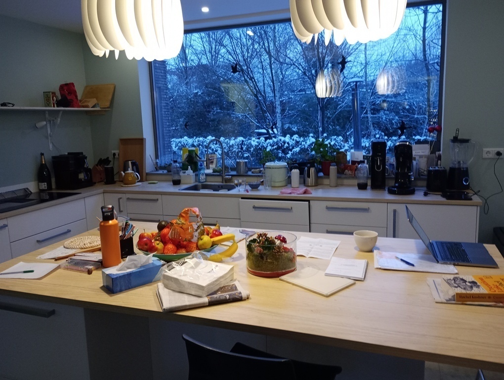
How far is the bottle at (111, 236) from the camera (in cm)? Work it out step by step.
Edge pixels: (106, 205), (111, 267)
Physical size across the line of sight ≈ 27.1 cm
Apparent size = √((111 - 106)² + (267 - 205)²) = 62 px
Focal length ≈ 410 px
Depth = focal length × physical size / apparent size = 410 × 27.1 / 62 = 179.2 cm
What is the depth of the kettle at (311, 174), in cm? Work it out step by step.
Edge pixels: (311, 162), (313, 186)
Physical size across the line of sight ≈ 22.4 cm
Apparent size = √((313 - 311)² + (186 - 162)²) = 24 px
Depth = focal length × physical size / apparent size = 410 × 22.4 / 24 = 382.7 cm
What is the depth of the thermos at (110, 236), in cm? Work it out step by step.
Edge pixels: (107, 205), (112, 266)
Physical size across the line of sight ≈ 27.2 cm
Apparent size = √((112 - 107)² + (266 - 205)²) = 61 px
Depth = focal length × physical size / apparent size = 410 × 27.2 / 61 = 182.8 cm
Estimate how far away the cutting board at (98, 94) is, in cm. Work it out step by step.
Edge pixels: (81, 96), (113, 96)
Physical size across the line of sight ≈ 35.1 cm
Apparent size = 113 - 81 = 32 px
Depth = focal length × physical size / apparent size = 410 × 35.1 / 32 = 449.7 cm
